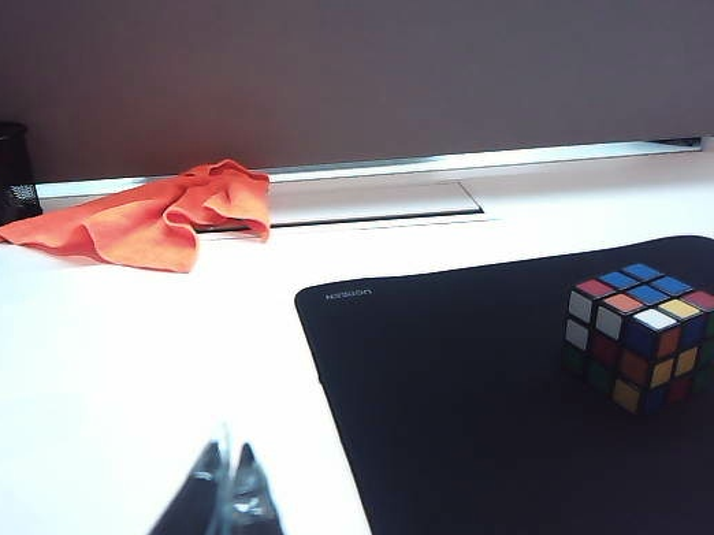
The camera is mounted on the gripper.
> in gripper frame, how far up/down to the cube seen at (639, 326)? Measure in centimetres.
down: 12.9 centimeters
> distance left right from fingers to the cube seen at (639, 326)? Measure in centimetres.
right: 19.2 centimeters
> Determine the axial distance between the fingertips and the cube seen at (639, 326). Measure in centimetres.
19.7 centimeters
